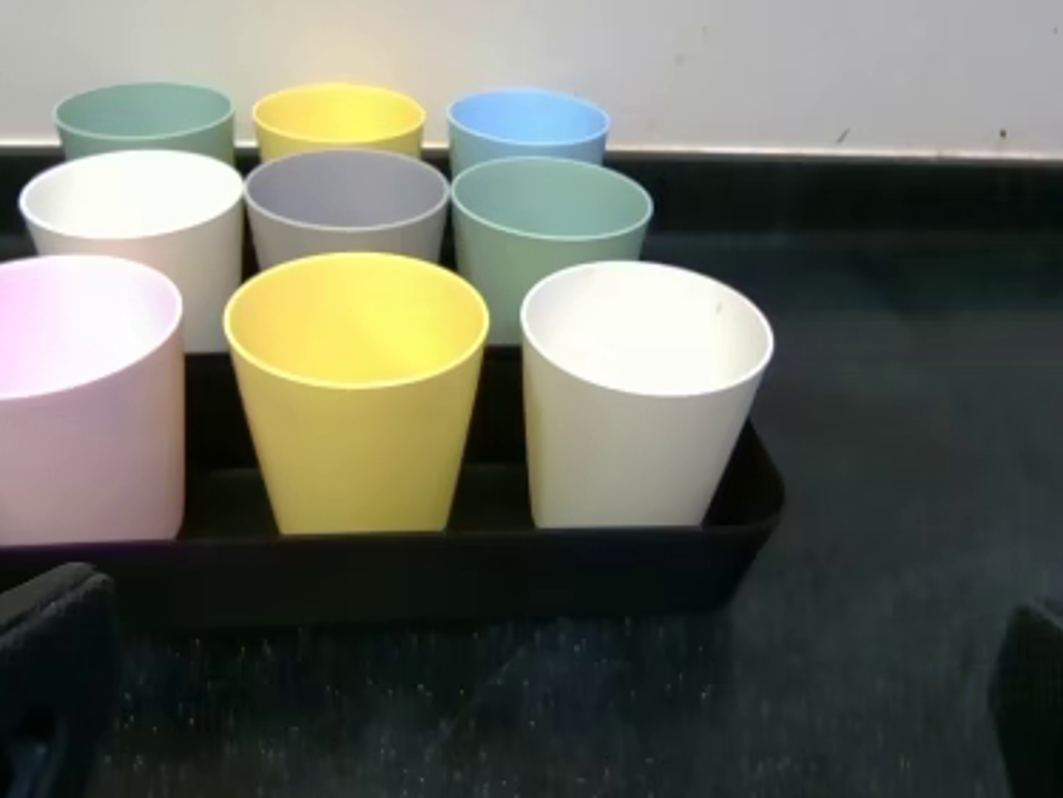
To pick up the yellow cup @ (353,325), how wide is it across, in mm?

To grasp the yellow cup @ (353,325), the gripper must open about 63 mm.

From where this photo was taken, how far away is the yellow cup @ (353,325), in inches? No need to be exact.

From the viewpoint of this photo, the yellow cup @ (353,325) is 12 in away.

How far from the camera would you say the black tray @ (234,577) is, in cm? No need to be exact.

Measured from the camera, the black tray @ (234,577) is 26 cm away.

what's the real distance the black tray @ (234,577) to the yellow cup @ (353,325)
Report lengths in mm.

distance from the black tray @ (234,577) to the yellow cup @ (353,325) is roughly 89 mm

